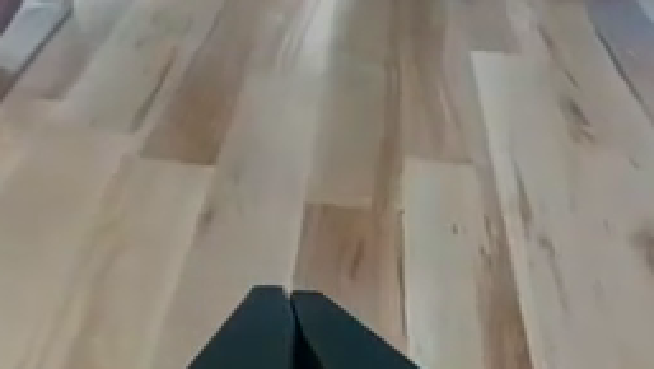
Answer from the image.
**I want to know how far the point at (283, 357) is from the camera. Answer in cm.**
It's 8.3 centimeters away.

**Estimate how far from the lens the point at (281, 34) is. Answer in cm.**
Looks like 51.3 centimeters.

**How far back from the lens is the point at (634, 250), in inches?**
I'd say 14.1 inches.

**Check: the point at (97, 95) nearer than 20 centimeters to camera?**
No

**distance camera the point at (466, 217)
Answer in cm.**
The depth is 36.7 centimeters.

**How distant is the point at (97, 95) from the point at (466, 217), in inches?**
Estimated: 8.0 inches.

